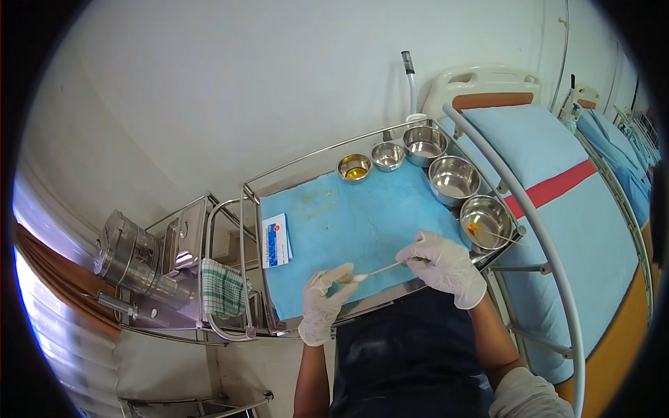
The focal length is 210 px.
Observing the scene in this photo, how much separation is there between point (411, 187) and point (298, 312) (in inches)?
14.71

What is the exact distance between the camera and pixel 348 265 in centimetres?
35.9

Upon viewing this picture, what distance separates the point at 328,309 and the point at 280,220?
0.836 feet

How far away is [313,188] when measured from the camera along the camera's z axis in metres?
0.55

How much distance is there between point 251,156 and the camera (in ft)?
4.46

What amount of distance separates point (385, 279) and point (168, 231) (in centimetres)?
75.6

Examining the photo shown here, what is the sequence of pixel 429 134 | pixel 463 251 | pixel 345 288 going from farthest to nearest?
pixel 429 134, pixel 345 288, pixel 463 251

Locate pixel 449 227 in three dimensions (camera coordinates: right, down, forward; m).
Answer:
(0.230, 0.032, 0.411)

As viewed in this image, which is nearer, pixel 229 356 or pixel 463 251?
pixel 463 251

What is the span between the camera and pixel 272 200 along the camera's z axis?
1.811 ft

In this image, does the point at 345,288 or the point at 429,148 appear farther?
the point at 429,148

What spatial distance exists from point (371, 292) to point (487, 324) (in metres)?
0.22

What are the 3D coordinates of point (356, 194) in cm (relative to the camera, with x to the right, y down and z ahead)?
(3.7, -4.2, 50.8)

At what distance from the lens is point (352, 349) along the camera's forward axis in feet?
1.60

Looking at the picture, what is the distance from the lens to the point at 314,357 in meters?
0.32

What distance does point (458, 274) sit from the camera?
25.9 centimetres

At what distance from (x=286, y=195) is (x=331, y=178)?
0.413 feet

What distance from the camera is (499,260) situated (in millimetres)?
565

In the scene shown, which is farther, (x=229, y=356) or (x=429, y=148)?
(x=229, y=356)

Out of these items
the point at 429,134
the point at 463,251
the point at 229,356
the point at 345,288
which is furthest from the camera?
the point at 229,356

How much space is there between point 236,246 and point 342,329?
115.4 centimetres

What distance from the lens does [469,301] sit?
0.25 metres

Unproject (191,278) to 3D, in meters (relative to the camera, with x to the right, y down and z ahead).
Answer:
(-0.597, 0.262, 0.669)
